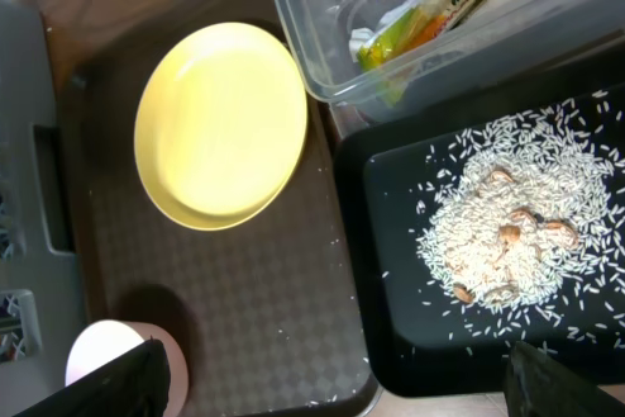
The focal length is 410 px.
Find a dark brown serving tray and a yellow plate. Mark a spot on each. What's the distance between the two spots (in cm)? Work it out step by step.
Dark brown serving tray: at (243, 287), depth ~ 36.6 cm
Yellow plate: at (222, 119), depth ~ 38.0 cm
Offset in the image plane ~ 15.4 cm
Depth offset = 38.0 - 36.6 = 1.4 cm
Straight-line distance = sqrt(offset in the image plane**2 + depth offset**2) = sqrt(15.4**2 + 1.4**2) = 15.5 cm
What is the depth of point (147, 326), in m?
0.380
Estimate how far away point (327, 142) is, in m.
0.333
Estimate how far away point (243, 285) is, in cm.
36.6
